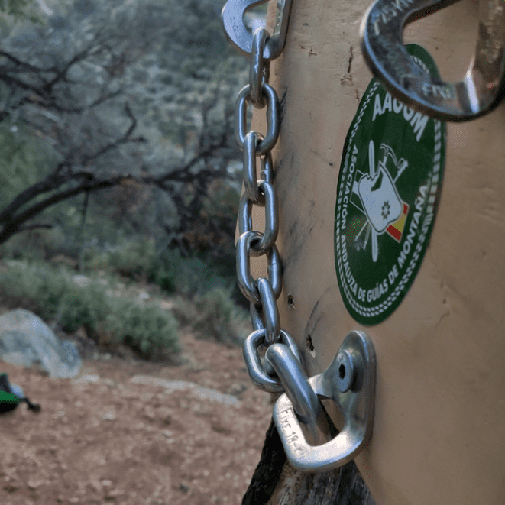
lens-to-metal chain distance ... 16 in.
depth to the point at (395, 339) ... 12 in.
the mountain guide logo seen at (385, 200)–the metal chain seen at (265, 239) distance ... 4 in.
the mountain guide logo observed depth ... 12 in.
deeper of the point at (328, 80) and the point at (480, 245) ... The point at (328, 80).
